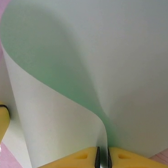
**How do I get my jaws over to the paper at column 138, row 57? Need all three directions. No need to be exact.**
Right 14 mm / up 53 mm / forward 1 mm.

